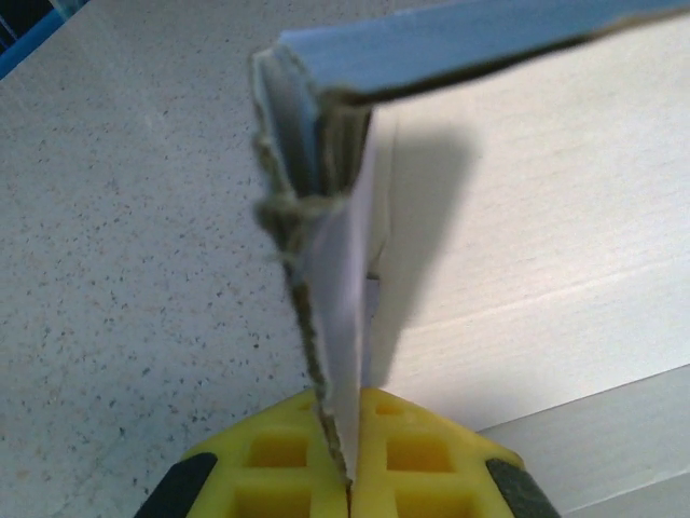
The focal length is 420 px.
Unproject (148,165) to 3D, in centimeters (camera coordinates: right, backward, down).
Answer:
(-13.7, -29.1, -6.5)

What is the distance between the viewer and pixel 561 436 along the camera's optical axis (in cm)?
14.6

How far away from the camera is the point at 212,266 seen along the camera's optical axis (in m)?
0.228

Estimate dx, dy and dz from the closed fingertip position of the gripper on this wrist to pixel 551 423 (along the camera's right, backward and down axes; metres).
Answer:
(0.073, -0.056, 0.025)

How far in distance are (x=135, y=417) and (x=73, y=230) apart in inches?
5.66

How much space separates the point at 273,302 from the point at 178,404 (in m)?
0.062

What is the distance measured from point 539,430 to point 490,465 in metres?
0.105

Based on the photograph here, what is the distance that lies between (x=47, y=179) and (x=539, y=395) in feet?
1.123

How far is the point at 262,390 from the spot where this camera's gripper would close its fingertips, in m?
0.099

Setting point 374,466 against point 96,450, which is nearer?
point 374,466

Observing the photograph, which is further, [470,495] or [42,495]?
[42,495]

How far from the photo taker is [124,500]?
0.165m

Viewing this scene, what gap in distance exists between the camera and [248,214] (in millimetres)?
246

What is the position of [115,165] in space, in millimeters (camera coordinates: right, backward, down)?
(-164, -299, -67)

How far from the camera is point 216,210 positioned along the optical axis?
25.3 cm

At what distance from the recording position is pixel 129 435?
18.0 centimetres

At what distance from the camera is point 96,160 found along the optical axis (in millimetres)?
307

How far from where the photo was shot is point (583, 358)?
13.8 centimetres

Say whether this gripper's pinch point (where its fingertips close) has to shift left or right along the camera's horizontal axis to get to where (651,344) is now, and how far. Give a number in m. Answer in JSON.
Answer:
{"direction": "right", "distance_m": 0.103}

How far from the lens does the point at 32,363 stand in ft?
0.692

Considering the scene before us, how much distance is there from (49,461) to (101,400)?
30 millimetres

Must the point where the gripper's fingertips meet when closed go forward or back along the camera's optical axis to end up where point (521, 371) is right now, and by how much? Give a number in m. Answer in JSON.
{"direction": "forward", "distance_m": 0.041}

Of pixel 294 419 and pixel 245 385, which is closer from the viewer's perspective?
pixel 294 419

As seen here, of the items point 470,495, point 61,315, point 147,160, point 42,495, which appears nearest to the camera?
point 470,495

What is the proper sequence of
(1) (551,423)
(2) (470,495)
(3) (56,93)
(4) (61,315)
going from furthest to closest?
1. (3) (56,93)
2. (4) (61,315)
3. (1) (551,423)
4. (2) (470,495)

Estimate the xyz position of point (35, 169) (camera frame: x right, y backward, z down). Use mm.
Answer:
(-234, -314, -67)

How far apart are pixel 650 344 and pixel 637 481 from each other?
0.045 m
